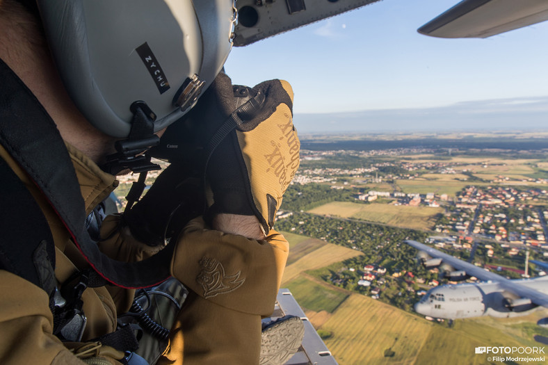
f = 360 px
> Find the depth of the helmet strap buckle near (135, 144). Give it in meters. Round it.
Approximately 0.36 meters.
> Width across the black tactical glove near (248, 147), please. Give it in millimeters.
Looks like 118 millimeters.
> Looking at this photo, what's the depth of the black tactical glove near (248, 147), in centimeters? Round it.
Maybe 44 centimeters.
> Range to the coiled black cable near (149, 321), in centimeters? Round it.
About 52 centimeters.
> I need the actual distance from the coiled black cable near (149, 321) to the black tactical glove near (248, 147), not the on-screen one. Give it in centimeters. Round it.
Roughly 30 centimeters in a straight line.
